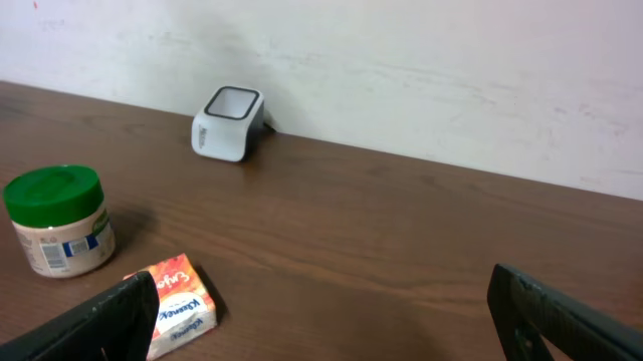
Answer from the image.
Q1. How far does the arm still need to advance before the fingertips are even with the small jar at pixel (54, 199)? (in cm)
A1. About 15.0cm

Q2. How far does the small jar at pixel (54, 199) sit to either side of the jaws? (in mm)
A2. Left 208mm

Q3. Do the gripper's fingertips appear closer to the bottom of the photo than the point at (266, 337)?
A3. No

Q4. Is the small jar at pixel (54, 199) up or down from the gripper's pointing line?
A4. Down

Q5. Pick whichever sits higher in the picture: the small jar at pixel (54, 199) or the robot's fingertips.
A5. The small jar at pixel (54, 199)

